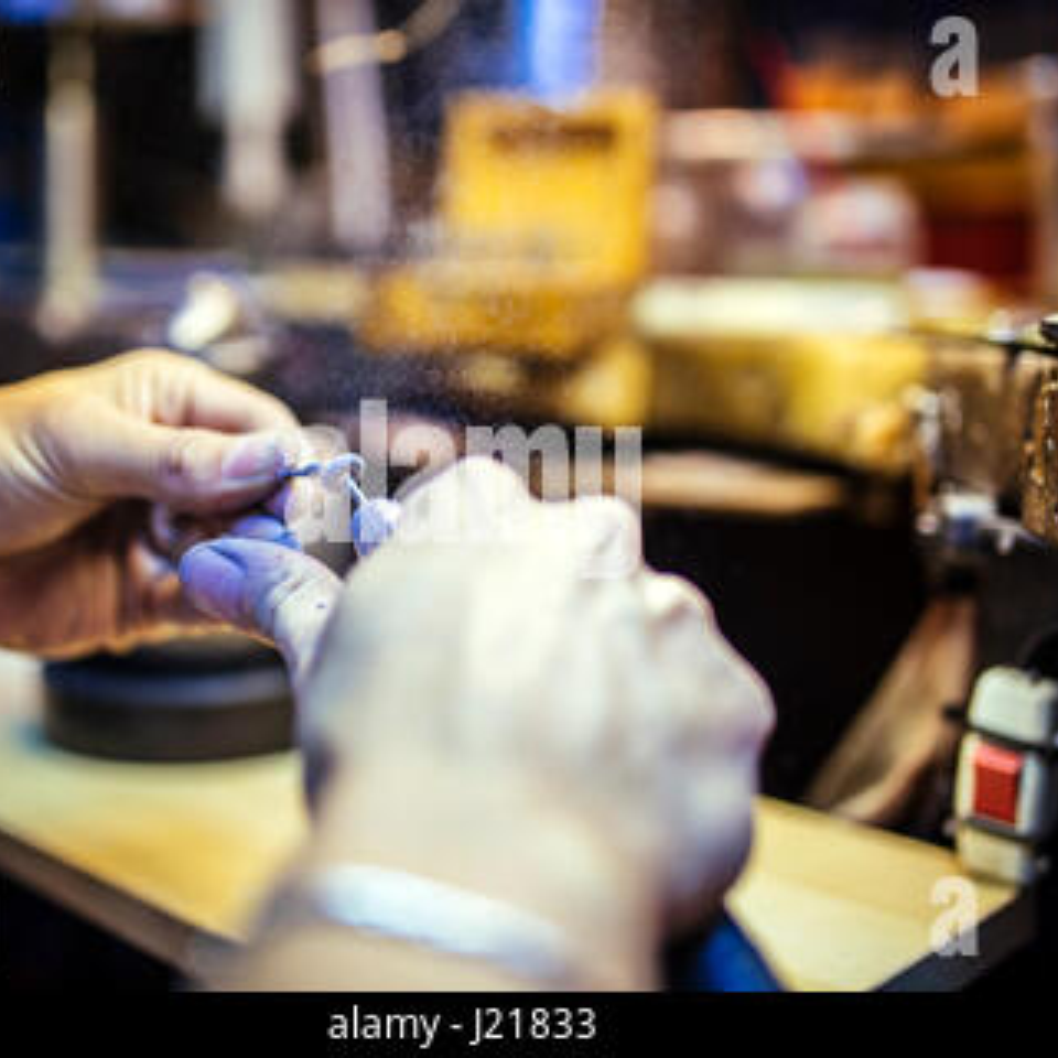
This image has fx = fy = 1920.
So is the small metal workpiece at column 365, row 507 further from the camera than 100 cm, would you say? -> nope
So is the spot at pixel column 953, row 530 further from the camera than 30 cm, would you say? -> yep
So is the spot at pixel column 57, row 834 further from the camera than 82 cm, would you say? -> nope
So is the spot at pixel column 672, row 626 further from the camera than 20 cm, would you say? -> yep
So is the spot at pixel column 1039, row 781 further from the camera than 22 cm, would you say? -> yep
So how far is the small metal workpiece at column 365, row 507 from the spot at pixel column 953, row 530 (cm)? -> 19.7
